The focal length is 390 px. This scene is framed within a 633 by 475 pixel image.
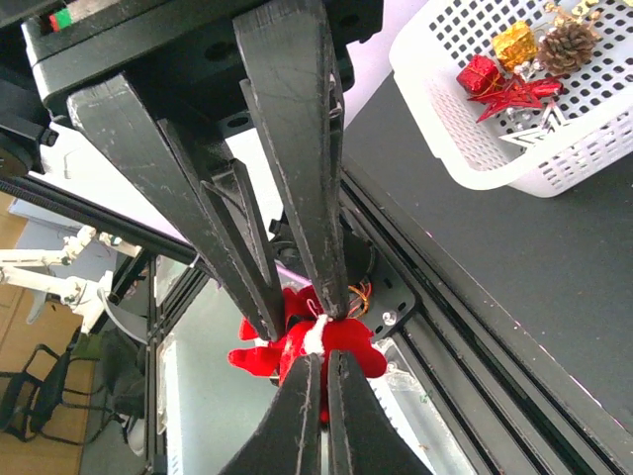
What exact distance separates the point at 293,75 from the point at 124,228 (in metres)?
0.65

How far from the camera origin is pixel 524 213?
0.35m

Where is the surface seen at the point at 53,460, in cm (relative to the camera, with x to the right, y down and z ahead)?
(-181.6, 155.7, 268.9)

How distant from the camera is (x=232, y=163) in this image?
5.26 inches

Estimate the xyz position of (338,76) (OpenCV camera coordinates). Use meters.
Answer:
(0.008, -0.052, 0.125)

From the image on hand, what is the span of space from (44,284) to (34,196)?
2.395ft

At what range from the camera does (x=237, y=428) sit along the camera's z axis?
52.5 cm

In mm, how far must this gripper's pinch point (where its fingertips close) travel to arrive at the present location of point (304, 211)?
40

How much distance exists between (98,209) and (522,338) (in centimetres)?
63.1

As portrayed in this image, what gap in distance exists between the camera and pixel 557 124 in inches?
13.76

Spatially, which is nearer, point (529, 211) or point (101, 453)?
point (529, 211)

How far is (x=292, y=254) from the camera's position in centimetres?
37.1

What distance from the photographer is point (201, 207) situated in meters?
0.10

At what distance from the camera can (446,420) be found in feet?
1.07

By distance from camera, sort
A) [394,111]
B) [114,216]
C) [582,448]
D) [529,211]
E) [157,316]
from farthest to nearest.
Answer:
1. [157,316]
2. [114,216]
3. [394,111]
4. [529,211]
5. [582,448]

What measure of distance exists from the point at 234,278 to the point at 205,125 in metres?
0.05

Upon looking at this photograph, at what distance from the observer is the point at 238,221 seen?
0.414 feet

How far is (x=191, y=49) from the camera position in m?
0.09

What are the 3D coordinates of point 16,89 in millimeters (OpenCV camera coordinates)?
(-210, -106, 272)

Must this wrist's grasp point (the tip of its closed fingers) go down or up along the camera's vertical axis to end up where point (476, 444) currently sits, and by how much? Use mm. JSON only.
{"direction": "down", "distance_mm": 130}

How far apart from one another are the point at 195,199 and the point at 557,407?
309mm

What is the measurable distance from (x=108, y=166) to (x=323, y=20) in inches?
11.52

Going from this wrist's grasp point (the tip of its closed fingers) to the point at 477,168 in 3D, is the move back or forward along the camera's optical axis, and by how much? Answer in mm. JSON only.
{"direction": "forward", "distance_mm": 197}

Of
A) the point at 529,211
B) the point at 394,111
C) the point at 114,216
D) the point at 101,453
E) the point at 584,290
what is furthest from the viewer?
the point at 101,453

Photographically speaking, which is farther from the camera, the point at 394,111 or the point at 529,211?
the point at 394,111

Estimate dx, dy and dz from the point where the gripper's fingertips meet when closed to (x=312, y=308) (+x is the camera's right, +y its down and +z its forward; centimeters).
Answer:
(-0.3, -1.2, 2.4)

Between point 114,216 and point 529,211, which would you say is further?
point 114,216
